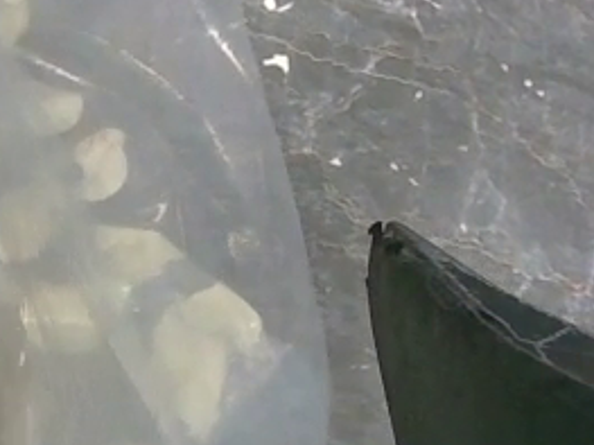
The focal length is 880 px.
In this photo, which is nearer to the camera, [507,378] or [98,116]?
[507,378]

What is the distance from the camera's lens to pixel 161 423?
319 millimetres

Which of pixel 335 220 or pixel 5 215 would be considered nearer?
pixel 5 215

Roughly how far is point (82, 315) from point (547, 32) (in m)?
0.241

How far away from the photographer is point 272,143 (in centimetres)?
34.9

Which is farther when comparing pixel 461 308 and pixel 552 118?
pixel 552 118

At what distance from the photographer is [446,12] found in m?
0.384

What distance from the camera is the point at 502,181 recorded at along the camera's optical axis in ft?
1.288

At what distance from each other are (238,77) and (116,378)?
4.84 inches

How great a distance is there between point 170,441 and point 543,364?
247 millimetres

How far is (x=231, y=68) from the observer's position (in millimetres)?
342

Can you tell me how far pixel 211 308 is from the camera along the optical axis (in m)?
0.334

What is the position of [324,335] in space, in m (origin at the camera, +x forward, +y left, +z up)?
(0.357, -0.010, -0.044)

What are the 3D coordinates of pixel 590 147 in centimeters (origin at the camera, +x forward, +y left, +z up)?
(41.2, -13.0, 3.4)

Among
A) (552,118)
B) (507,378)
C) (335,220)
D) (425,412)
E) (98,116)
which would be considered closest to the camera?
(507,378)

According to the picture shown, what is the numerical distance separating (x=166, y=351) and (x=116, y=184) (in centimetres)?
6.3

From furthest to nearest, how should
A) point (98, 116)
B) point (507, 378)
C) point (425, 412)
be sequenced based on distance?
point (98, 116) > point (425, 412) > point (507, 378)

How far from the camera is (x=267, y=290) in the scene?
347 mm

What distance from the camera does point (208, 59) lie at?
33.8cm

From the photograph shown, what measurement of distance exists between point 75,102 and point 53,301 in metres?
0.072

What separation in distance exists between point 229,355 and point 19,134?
11.3 cm

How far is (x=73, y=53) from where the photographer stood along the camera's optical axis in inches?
12.37

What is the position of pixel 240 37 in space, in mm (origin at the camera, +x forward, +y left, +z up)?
(344, 22, 73)
